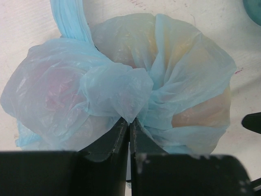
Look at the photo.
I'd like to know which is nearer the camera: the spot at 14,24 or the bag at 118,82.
the bag at 118,82
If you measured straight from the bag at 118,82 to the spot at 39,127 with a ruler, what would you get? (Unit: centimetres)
9.5 cm
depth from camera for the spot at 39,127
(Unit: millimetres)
177 mm
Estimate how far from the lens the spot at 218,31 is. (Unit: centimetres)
25.6 cm
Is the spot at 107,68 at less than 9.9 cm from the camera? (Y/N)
N
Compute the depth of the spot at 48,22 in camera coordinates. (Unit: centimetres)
24.6 cm
